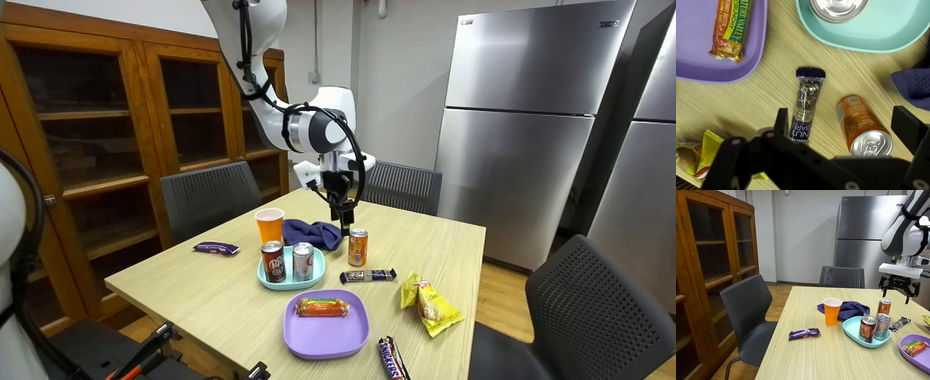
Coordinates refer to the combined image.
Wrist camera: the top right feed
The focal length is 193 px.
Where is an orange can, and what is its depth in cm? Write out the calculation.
Pixel: (862, 124)
Opposite edges: (843, 133), (880, 121)
Size in the image = √((880 - 843)² + (133 - 121)²) = 39 px
Real size ≈ 5.1 cm
Distance from the camera = focal length × real size / size in the image = 193 × 5.1 / 39 = 25.2 cm
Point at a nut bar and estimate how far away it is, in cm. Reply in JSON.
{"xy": [804, 105], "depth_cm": 30.7}
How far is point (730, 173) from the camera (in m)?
0.081
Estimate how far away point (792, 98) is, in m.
0.325
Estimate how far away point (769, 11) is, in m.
0.272
